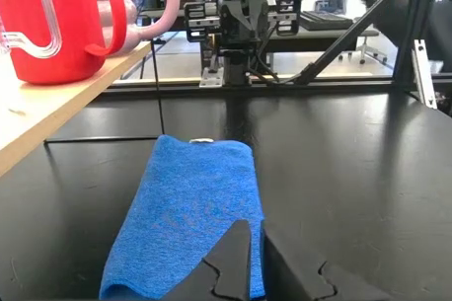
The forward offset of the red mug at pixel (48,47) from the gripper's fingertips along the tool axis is 9 centimeters.
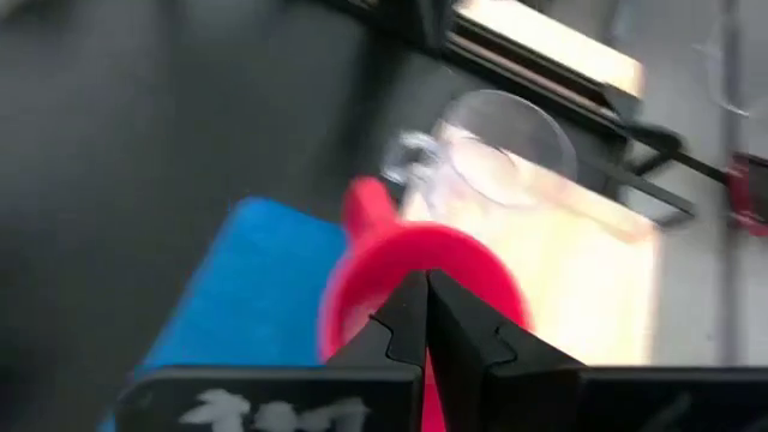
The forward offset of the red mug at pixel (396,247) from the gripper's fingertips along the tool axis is 6 centimeters.
